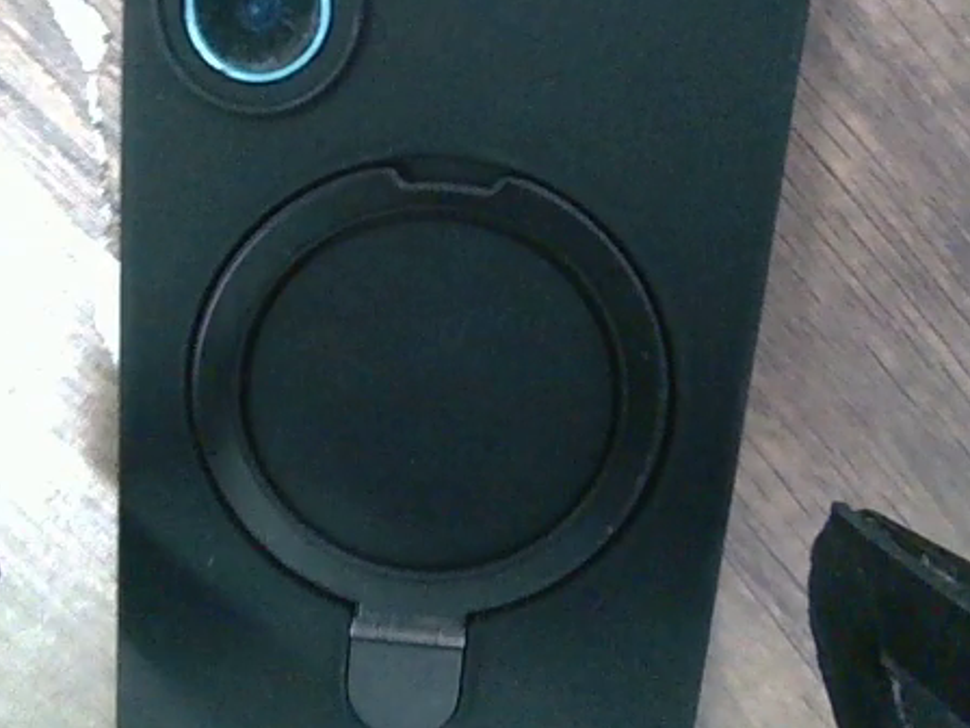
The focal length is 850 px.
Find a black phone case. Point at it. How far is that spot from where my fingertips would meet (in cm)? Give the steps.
Where the fingertips would meet: pixel (416, 560), depth: about 9.5 cm
Black phone case: pixel (451, 278), depth: about 9.6 cm
Ahead = object depth - fingertip depth = 9.6 - 9.5 = 0.1 cm
Right of the fingertips: about 0.4 cm
Down from the fingertips: about -3.2 cm
Straight-line distance = sqrt(ahead^2 + right^2 + down^2) = sqrt(0.1^2 + 0.4^2 + (-3.2)^2) = 3.2 cm
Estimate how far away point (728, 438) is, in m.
0.099
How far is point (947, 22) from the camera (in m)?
0.101
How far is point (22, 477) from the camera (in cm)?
11.7
